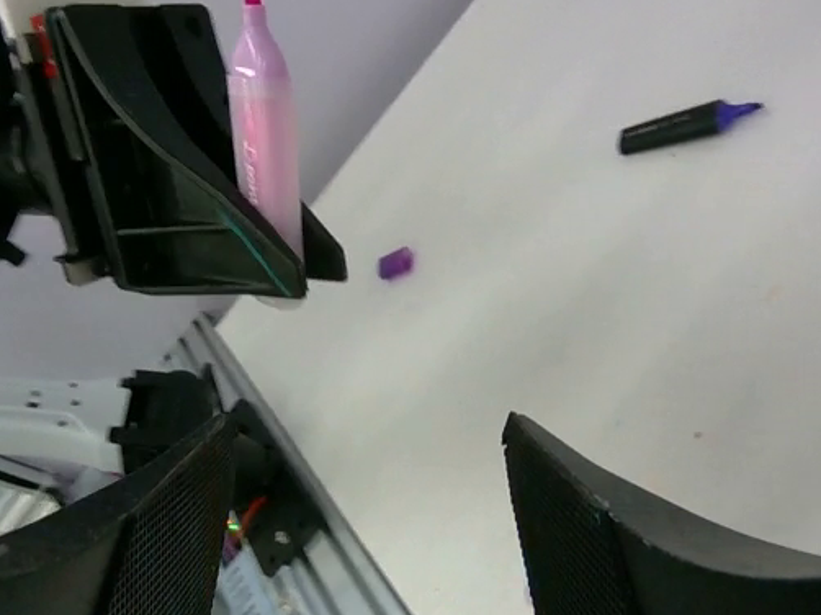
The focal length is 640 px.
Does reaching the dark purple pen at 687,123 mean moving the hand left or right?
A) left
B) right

B

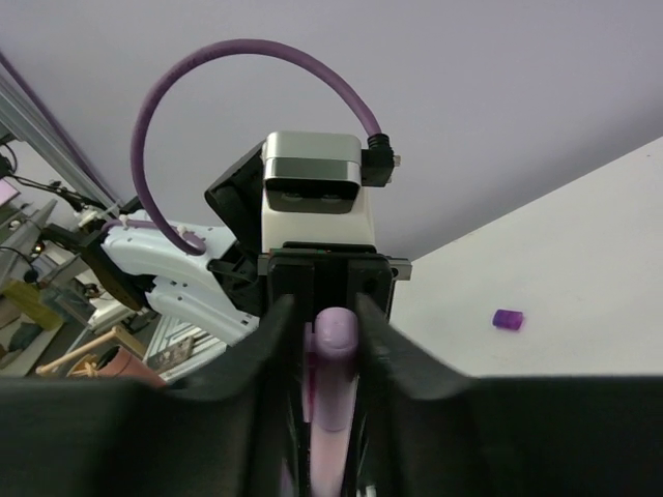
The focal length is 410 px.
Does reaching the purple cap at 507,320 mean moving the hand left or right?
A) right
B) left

A

